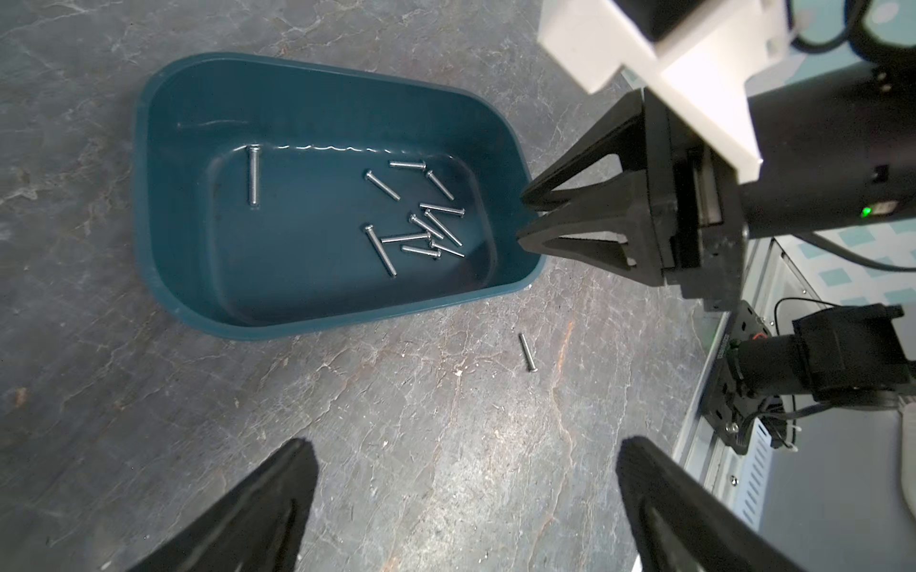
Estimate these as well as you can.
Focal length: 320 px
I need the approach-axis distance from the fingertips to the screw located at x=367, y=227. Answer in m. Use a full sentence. Depth-wise, along the approach, the screw located at x=367, y=227 lies in front of the fingers by 0.180 m.
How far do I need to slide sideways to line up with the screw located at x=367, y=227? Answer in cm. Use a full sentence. With respect to the gripper tips, the lateral displacement of the screw located at x=367, y=227 is 7.4 cm left.
